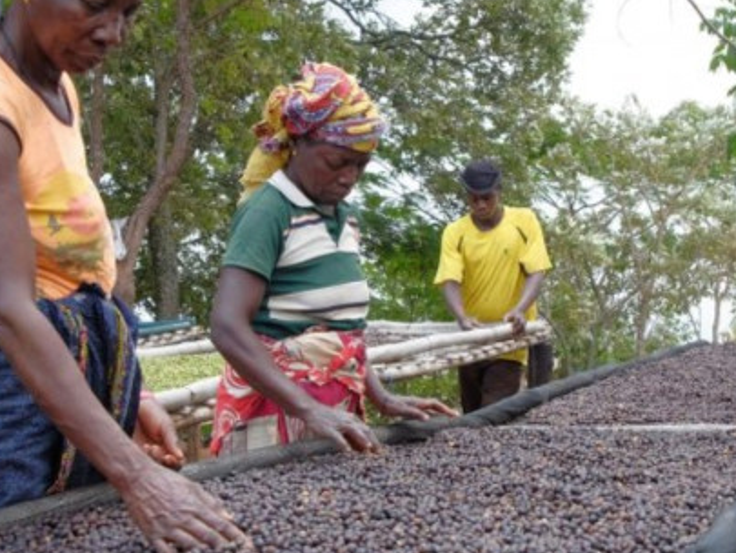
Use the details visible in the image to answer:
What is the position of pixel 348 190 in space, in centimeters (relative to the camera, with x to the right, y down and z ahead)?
(-4, -19, 261)

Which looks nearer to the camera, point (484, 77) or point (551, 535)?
point (551, 535)

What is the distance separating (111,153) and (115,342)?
958 centimetres

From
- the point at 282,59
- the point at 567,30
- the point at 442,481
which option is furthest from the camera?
the point at 567,30

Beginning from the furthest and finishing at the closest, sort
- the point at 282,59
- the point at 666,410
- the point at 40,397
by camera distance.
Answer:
the point at 282,59, the point at 666,410, the point at 40,397

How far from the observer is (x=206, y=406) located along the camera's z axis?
4.22 meters

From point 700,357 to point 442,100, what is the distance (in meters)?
7.73

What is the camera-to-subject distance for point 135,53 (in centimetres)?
1030

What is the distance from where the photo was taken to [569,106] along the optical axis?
1254 cm

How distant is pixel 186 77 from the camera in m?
8.41

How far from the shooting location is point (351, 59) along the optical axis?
11856 millimetres

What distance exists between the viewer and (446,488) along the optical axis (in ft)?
7.25

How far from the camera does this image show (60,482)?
6.46ft

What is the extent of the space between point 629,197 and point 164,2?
5.29m

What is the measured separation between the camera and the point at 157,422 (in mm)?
2100

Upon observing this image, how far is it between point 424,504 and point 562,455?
627 mm

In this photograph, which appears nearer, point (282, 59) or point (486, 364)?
point (486, 364)

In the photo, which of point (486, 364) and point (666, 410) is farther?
point (486, 364)

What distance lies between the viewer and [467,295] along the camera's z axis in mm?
6229

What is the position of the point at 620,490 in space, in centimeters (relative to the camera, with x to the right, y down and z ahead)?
(46, 39, 218)

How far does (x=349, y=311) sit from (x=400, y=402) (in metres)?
0.37

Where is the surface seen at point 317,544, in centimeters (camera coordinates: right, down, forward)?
(-7, 39, 177)

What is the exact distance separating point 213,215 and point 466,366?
553cm
